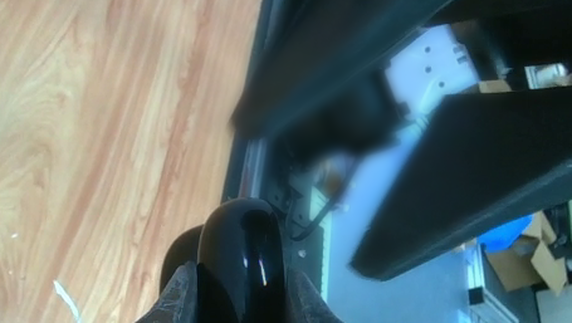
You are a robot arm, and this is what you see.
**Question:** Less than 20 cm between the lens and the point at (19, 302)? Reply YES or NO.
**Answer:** NO

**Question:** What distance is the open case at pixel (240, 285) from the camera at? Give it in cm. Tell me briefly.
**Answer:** I'd say 13.0 cm.

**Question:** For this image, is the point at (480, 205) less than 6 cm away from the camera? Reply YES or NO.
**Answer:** NO

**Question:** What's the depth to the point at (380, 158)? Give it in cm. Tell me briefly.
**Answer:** 81.7 cm from the camera.

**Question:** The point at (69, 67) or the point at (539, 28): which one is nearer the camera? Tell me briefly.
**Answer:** Closer: the point at (539, 28)

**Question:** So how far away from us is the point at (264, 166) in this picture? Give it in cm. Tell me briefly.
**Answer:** 57.5 cm, roughly.

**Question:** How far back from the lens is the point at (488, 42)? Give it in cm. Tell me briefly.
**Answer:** Its depth is about 18.6 cm.

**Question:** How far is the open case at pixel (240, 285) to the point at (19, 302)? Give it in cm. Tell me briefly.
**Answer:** About 25.5 cm apart.

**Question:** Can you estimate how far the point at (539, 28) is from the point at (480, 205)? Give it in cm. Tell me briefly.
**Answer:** ~6.3 cm

